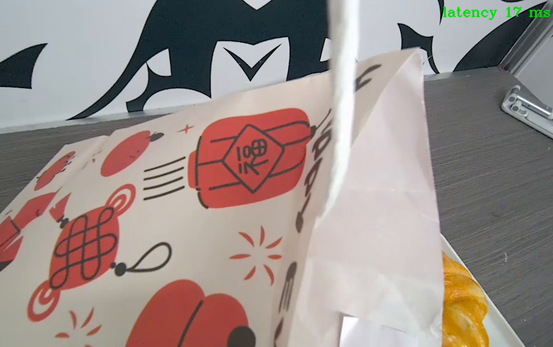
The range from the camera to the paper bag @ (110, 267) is 15.3 centimeters.
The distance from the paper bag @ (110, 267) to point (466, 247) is 40.2 centimeters.
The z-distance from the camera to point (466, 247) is 39.4 centimeters.
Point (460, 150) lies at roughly 50.1 centimeters from the camera.
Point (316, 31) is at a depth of 48.2 centimeters.
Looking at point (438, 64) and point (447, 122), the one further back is point (438, 64).
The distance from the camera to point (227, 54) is 45.0 centimeters.
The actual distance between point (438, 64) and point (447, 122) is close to 16.2 centimeters.
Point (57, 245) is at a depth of 18.0 centimeters.
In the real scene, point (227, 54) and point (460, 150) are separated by 37.4 centimeters, point to point.
